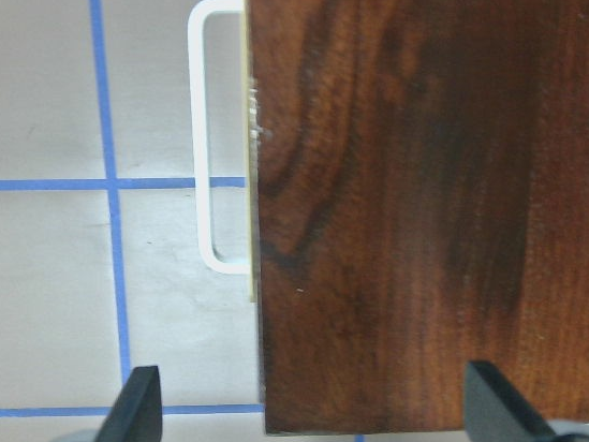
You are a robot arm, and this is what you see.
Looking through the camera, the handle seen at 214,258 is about 31.6 centimetres away.
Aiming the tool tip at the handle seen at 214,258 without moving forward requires 4.9 centimetres to the left and 0.0 centimetres up.
